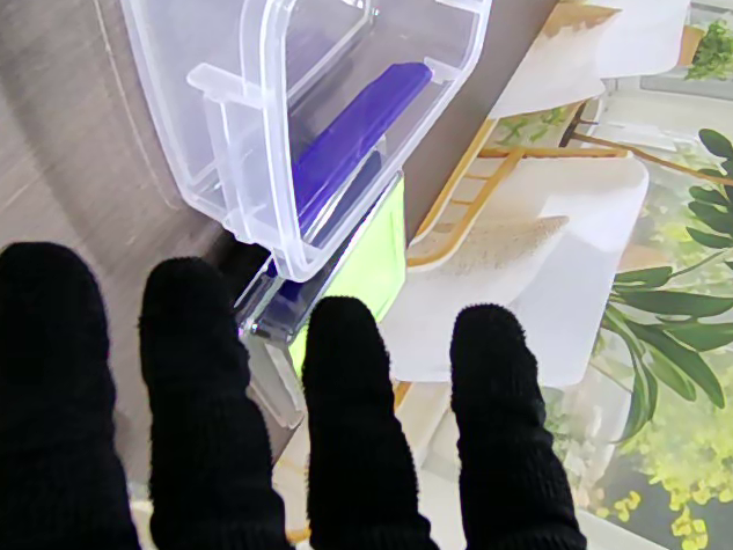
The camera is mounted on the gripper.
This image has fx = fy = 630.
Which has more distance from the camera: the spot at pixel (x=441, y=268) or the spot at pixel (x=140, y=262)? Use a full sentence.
Of the spot at pixel (x=140, y=262) and the spot at pixel (x=441, y=268), the one with the larger depth is the spot at pixel (x=441, y=268).

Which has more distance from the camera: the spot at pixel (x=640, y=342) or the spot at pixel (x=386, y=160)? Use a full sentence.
Of the spot at pixel (x=386, y=160) and the spot at pixel (x=640, y=342), the one with the larger depth is the spot at pixel (x=640, y=342).

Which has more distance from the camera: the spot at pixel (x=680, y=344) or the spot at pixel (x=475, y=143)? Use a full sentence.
Of the spot at pixel (x=475, y=143) and the spot at pixel (x=680, y=344), the one with the larger depth is the spot at pixel (x=475, y=143).

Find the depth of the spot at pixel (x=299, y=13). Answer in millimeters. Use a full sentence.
The spot at pixel (x=299, y=13) is at a depth of 312 millimetres.

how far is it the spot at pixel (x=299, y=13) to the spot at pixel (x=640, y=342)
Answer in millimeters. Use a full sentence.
In the real scene, the spot at pixel (x=299, y=13) and the spot at pixel (x=640, y=342) are separated by 406 millimetres, point to point.

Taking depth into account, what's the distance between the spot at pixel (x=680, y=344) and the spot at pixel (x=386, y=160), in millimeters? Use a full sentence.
Measured point to point, the spot at pixel (x=680, y=344) and the spot at pixel (x=386, y=160) are 352 millimetres apart.

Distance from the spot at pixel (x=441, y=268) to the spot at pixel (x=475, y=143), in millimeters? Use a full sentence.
The spot at pixel (x=475, y=143) and the spot at pixel (x=441, y=268) sit about 193 millimetres from each other.

